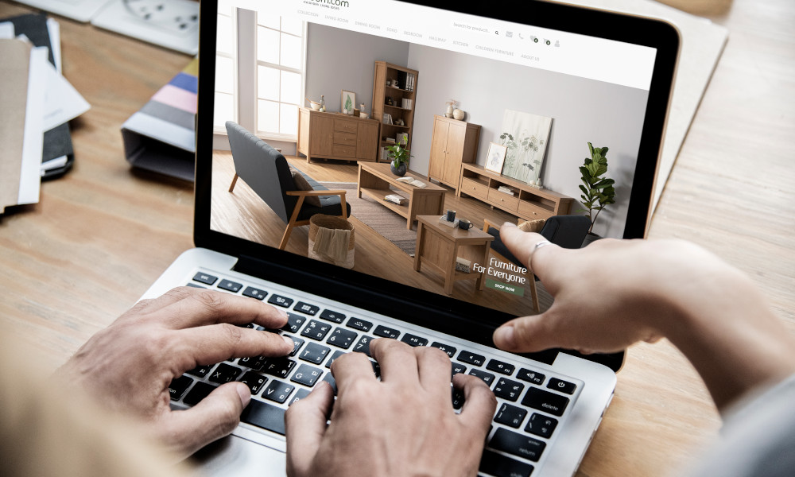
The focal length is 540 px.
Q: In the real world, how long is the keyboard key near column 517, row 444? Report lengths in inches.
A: 1.1 in.
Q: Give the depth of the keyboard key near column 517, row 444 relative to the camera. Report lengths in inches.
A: 11.3 in.
